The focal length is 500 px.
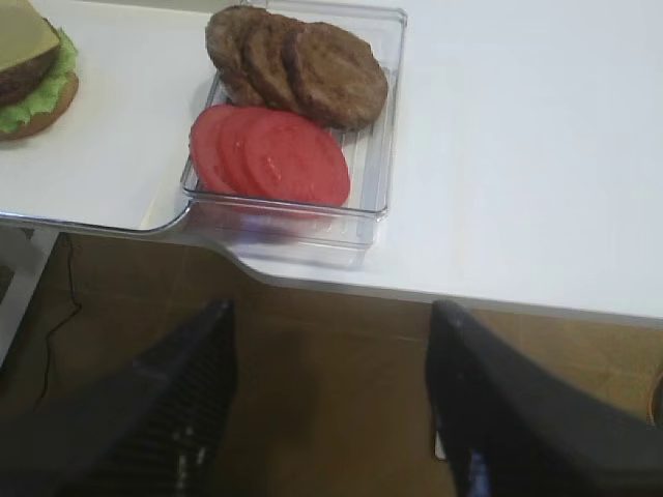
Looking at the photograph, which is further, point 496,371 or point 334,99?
point 334,99

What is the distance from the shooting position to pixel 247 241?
35.7 cm

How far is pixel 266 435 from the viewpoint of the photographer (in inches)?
41.24

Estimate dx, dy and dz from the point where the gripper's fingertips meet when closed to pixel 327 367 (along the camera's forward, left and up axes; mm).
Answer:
(985, 14, -269)

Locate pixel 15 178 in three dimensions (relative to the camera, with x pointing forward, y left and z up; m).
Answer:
(0.377, 0.236, 0.040)

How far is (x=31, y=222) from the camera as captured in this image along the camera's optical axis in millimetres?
356

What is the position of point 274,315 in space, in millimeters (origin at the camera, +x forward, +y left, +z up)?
(1167, 139, -191)

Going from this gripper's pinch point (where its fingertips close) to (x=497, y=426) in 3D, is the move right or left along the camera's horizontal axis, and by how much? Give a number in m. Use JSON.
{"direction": "right", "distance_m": 0.025}

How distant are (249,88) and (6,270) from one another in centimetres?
107.3

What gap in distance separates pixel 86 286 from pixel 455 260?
3.580 ft

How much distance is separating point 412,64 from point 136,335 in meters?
0.951

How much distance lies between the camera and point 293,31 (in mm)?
377

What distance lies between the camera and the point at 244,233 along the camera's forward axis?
14.16 inches

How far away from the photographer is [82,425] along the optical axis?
0.065 metres

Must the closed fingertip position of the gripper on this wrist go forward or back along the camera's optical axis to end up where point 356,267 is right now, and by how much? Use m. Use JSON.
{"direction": "forward", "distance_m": 0.226}

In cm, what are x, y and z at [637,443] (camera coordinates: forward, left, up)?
(5.9, -3.5, -2.5)

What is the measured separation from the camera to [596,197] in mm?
380

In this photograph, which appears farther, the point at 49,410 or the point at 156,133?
the point at 156,133

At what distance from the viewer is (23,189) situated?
0.372 m

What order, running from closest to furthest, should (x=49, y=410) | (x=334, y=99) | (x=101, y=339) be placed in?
(x=49, y=410)
(x=334, y=99)
(x=101, y=339)

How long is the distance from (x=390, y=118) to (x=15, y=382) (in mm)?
1097

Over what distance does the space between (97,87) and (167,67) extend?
0.059 metres

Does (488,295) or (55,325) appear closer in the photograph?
(488,295)

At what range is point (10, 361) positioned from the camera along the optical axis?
1122 mm

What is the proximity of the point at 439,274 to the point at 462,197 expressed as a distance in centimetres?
6.8

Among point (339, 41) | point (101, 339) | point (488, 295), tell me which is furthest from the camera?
point (101, 339)

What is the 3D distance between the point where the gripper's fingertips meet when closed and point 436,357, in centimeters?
2.6
